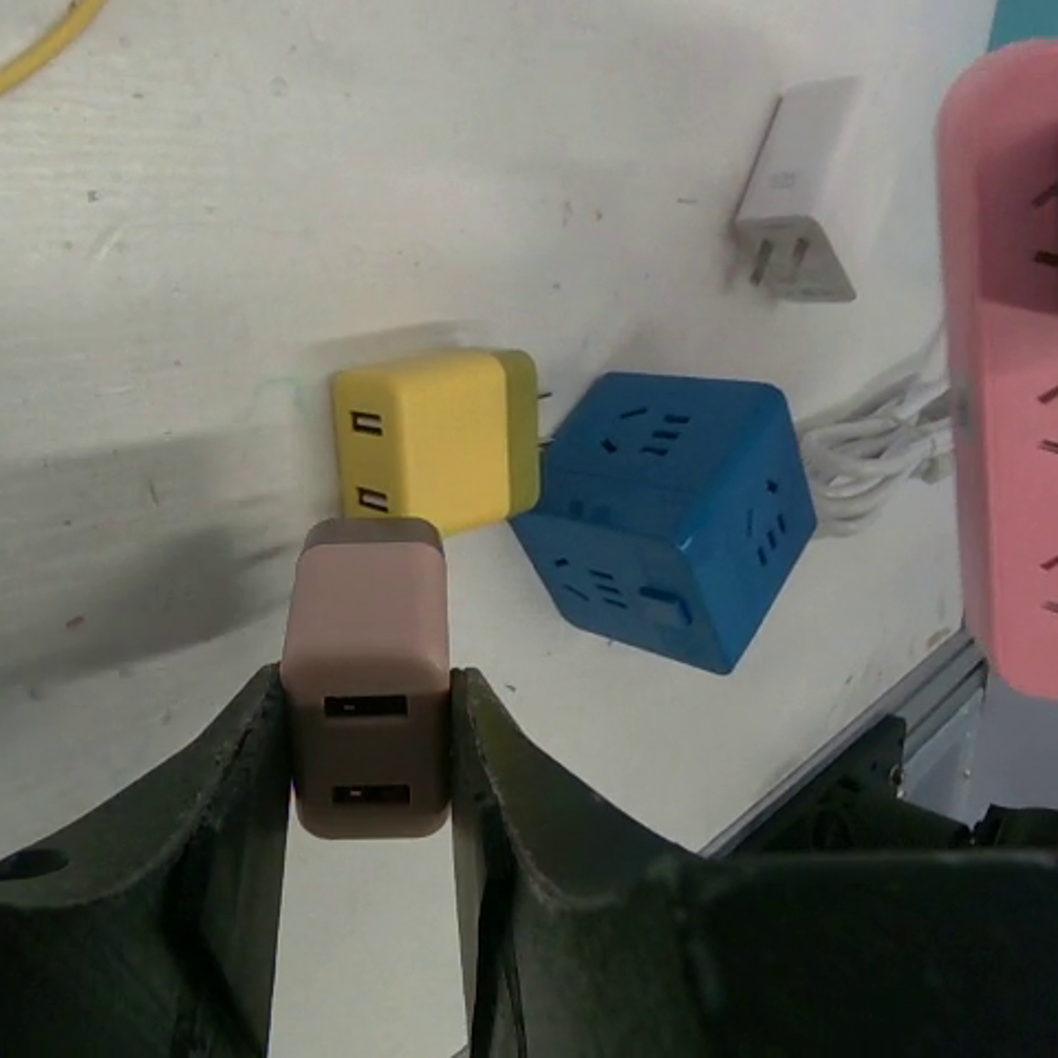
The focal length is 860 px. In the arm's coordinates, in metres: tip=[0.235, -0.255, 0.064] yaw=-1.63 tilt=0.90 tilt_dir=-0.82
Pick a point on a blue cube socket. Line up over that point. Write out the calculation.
Blue cube socket: at (666, 534)
Where the gripper would land: (213, 600)
Error right in the image ≈ 0.096 m
Error up in the image ≈ 0.010 m
Image right, in the arm's axes = (cos(yaw), sin(yaw)) = (cos(-1.63), sin(-1.63)) = (-0.059, -0.998)
Image up, in the arm's axes = (-sin(yaw), cos(yaw)) = (0.998, -0.059)
Move = error right * image right + error up * image up = 0.096 * (-0.059, -0.998) + 0.010 * (0.998, -0.059) = (0.004, -0.096) m
Target = tip + move = (0.235, -0.255) + (0.004, -0.096) = (0.239, -0.351) m
Distance to move = sqrt(0.004^2 + (-0.096)^2) = 0.096 m
Already lined up (within 0.02 m)? 0.096 >= 0.02, so no
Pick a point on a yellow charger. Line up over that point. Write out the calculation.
Yellow charger: at (437, 428)
Where the gripper would land: (213, 600)
Error right in the image ≈ 0.044 m
Error up in the image ≈ 0.037 m
Image right, in the arm's axes = (cos(yaw), sin(yaw)) = (cos(-1.63), sin(-1.63)) = (-0.059, -0.998)
Image up, in the arm's axes = (-sin(yaw), cos(yaw)) = (0.998, -0.059)
Move = error right * image right + error up * image up = 0.044 * (-0.059, -0.998) + 0.037 * (0.998, -0.059) = (0.034, -0.046) m
Target = tip + move = (0.235, -0.255) + (0.034, -0.046) = (0.269, -0.301) m
Distance to move = sqrt(0.034^2 + (-0.046)^2) = 0.057 m
Already lined up (within 0.02 m)? 0.057 >= 0.02, so no
